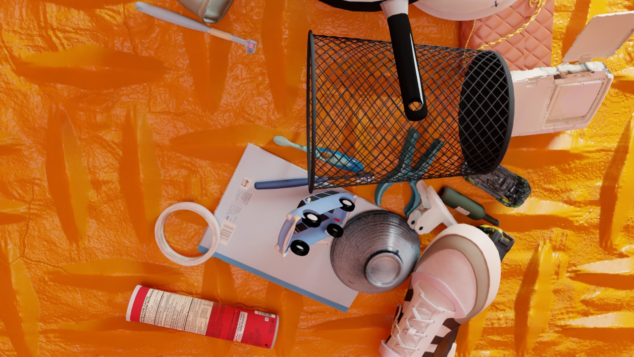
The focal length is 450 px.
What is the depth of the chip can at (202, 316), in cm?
67.9
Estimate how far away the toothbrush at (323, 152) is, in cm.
63.2
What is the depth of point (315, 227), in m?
0.561
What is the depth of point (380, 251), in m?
0.624
